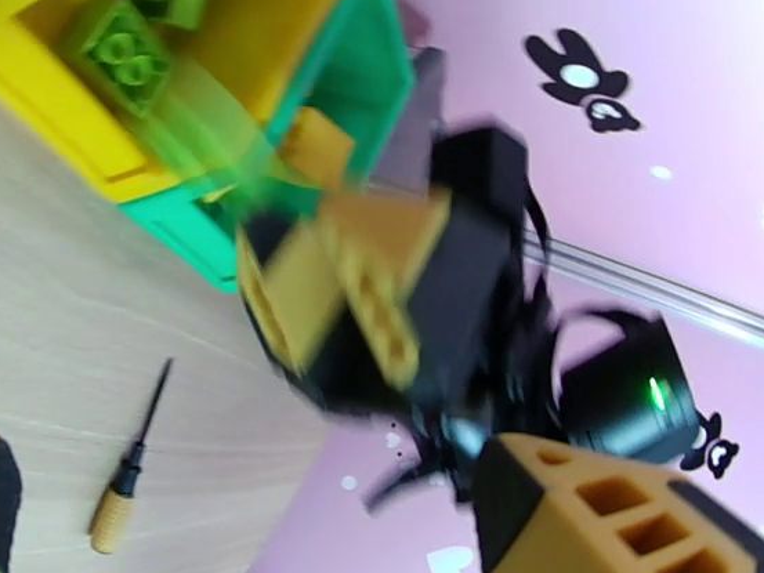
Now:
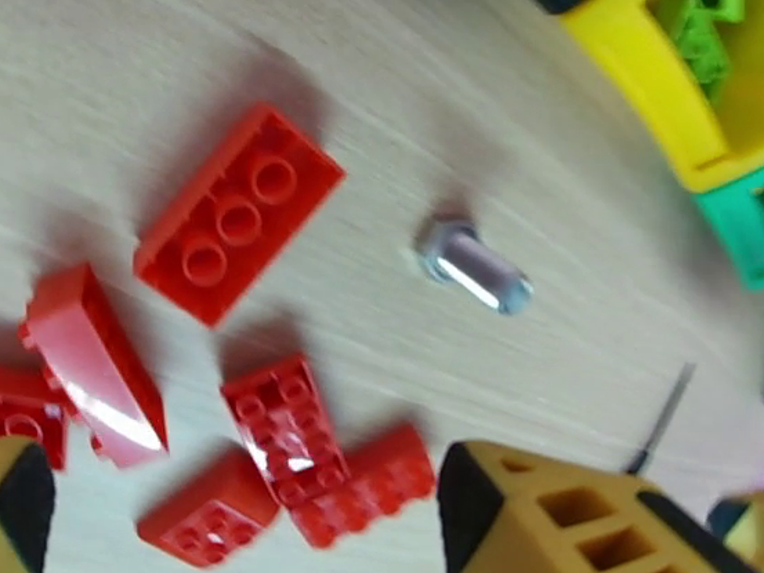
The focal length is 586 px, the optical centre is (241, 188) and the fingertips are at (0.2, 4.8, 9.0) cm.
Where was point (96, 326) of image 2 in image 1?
out of view
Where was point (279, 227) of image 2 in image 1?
out of view
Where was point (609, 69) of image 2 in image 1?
out of view
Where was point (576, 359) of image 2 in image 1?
[10, 361]
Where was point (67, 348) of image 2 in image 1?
out of view
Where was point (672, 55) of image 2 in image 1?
[57, 71]
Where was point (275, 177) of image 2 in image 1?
out of view
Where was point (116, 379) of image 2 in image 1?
out of view
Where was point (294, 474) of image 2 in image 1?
out of view
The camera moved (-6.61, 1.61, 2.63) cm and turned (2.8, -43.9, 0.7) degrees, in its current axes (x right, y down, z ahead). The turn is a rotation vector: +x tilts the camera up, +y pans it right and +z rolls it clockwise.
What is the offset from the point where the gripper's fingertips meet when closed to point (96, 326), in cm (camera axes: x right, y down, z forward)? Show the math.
Same point in image 1: out of view, so can't triangulate
Depth ≈ 16.4 cm
Right of the camera ≈ -4.3 cm
Down from the camera ≈ 4.0 cm
Offset = (right, down, depth) - fingertips = (-4.3, 4.0, 16.4) - (0.2, 4.8, 9.0) = (-4.5, -0.8, 7.4) cm
Would closing now pinch that exact spot? no
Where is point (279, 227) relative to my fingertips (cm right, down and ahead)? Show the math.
Same point in image 1: out of view, so can't triangulate
Depth ≈ 17.5 cm
Right of the camera = (x - centre x) * depth / focal length = (279 - 241) * 17.5 / 586 = 1.1 cm
Down from the camera = (y - centre y) * depth / focal length = (227 - 188) * 17.5 / 586 = 1.2 cm
Offset = (right, down, depth) - fingertips = (1.1, 1.2, 17.5) - (0.2, 4.8, 9.0) = (0.9, -3.6, 8.5) cm
Would closing now pinch that exact spot? no
